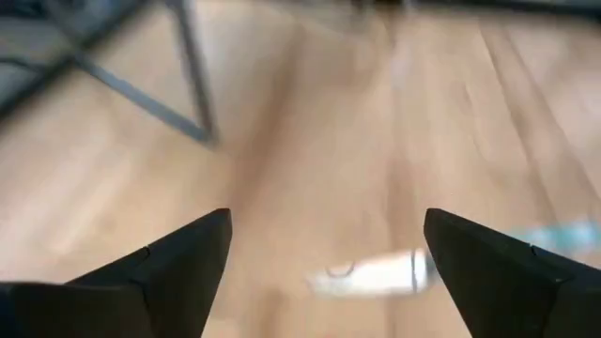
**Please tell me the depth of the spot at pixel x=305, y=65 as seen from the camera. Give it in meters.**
0.408m.

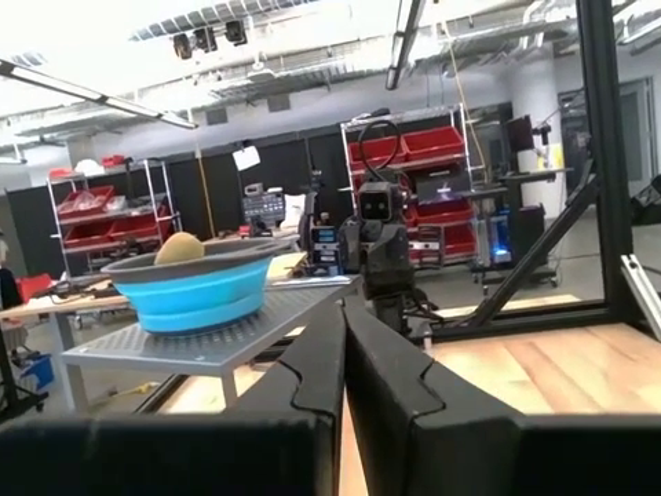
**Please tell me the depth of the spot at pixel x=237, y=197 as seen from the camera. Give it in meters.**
5.011m.

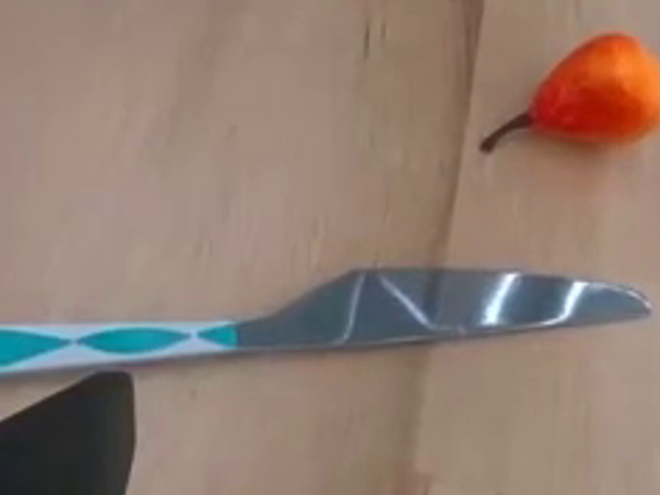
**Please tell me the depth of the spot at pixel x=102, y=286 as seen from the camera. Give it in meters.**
0.201m.

